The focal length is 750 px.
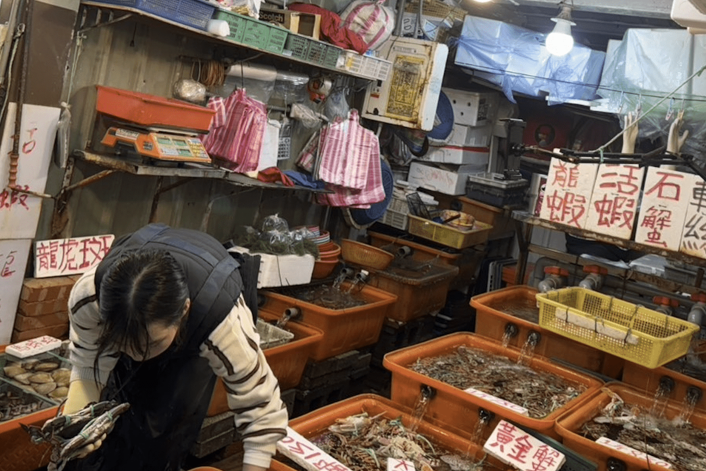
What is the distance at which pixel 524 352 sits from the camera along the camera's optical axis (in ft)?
15.6

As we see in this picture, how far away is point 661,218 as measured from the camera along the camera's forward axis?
4.69 metres

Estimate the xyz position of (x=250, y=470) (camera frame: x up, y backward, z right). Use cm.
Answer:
(-75, -239, -33)

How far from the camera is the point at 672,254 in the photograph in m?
4.67

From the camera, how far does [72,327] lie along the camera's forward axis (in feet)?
7.88

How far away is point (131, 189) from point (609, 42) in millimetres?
5192

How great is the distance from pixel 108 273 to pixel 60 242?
2.41m

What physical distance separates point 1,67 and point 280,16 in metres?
2.27

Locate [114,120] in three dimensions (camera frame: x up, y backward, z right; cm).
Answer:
(66, -431, -138)

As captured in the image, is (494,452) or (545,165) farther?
(545,165)

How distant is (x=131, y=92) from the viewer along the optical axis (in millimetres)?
4198

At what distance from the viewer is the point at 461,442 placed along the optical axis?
12.0 ft

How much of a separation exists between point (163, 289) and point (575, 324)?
9.77ft

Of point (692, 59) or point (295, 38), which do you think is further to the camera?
point (692, 59)

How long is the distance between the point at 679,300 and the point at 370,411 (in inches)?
110

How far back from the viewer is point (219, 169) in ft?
16.1

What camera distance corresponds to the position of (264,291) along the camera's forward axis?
5.36 m

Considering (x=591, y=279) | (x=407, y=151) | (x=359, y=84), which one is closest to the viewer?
(x=591, y=279)

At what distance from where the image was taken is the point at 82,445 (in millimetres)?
2245

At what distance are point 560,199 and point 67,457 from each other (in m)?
3.74

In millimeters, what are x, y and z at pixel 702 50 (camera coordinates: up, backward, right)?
(1688, -6993, 3186)

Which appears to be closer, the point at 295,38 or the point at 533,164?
the point at 295,38

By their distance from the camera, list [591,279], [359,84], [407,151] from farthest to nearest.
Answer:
[407,151] > [359,84] > [591,279]
